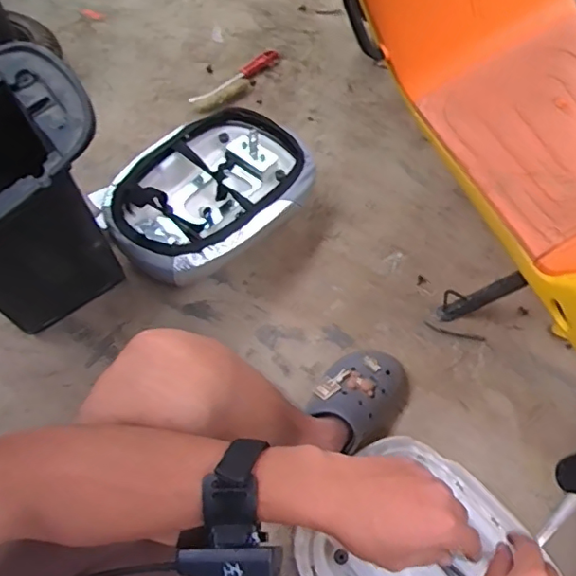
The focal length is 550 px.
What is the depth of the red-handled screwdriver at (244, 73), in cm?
116.8
